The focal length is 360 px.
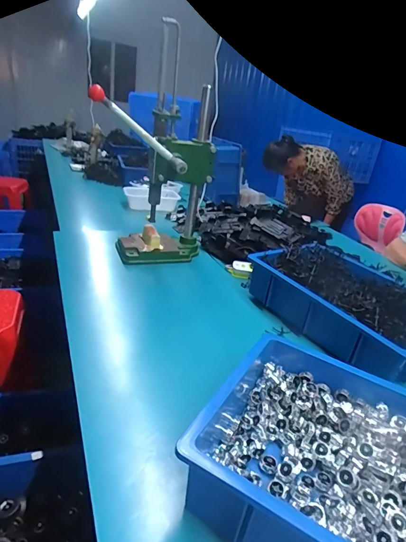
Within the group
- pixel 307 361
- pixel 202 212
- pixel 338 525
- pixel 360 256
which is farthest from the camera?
pixel 202 212

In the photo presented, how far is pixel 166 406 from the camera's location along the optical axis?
0.93 m

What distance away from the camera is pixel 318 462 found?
20.26 inches

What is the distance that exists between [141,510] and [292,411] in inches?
10.51

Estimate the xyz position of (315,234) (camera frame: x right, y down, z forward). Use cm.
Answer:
(41.8, -13.5, 133.7)

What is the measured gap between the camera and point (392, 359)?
714 millimetres

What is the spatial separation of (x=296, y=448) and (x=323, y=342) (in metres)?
0.34

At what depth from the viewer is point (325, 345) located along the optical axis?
0.82 metres

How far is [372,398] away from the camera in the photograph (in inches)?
23.18

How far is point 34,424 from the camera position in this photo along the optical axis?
3.641ft

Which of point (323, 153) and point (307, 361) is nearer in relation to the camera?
point (307, 361)

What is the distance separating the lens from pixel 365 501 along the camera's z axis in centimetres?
46.1

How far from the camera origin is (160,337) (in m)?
1.06

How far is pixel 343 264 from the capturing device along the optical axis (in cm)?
107.5

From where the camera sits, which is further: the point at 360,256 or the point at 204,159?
the point at 360,256

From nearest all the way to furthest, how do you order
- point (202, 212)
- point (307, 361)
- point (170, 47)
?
point (307, 361) < point (170, 47) < point (202, 212)

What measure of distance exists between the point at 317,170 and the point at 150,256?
5.968ft

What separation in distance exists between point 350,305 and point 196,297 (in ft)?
1.52

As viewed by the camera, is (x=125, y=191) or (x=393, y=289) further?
(x=125, y=191)

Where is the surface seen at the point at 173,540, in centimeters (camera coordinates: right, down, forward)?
(-3.7, 33.3, 44.3)

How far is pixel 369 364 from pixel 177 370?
500mm

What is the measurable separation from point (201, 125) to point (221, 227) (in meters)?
0.40

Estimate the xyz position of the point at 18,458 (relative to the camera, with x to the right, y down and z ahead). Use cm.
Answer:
(-34.1, 34.6, 66.2)
